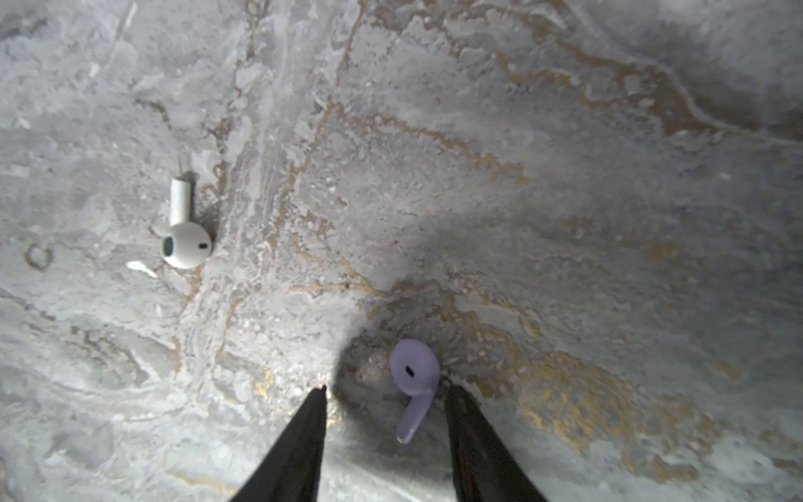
Prompt: Would denying that the white stemmed earbud at x=188, y=243 is to the right of the small lavender stemmed plastic earbud at x=414, y=361 be a mistake?
Response: no

Prompt: After a quarter turn clockwise, is the white stemmed earbud at x=188, y=243 above or below the small lavender stemmed plastic earbud at x=414, y=361?
Response: above

